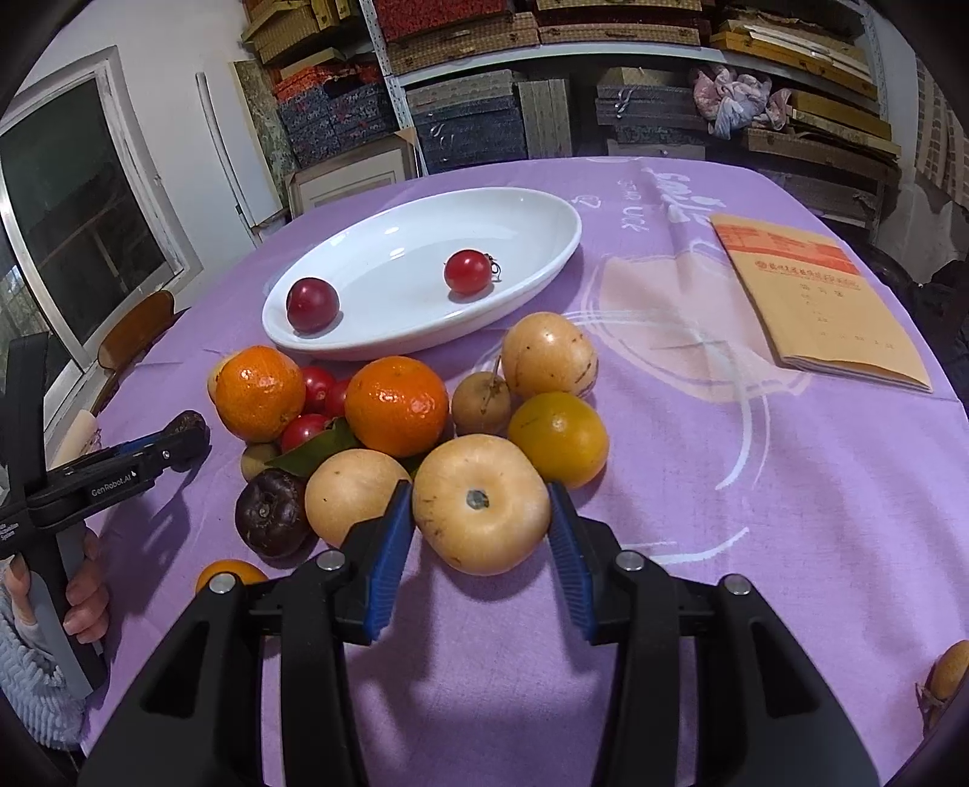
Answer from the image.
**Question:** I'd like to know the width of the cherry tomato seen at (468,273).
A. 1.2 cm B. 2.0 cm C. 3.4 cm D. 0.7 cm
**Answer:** C

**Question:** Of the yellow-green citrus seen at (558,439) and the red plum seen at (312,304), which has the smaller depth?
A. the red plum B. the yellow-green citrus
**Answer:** B

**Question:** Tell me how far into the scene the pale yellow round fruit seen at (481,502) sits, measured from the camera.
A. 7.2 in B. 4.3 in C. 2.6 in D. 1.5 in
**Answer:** B

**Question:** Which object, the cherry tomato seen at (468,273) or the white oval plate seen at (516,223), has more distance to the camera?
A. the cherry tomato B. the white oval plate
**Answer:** B

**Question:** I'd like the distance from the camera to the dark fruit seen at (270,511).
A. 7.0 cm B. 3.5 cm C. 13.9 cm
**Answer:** C

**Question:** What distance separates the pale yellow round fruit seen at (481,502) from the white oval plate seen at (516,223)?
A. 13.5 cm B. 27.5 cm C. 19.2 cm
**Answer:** B

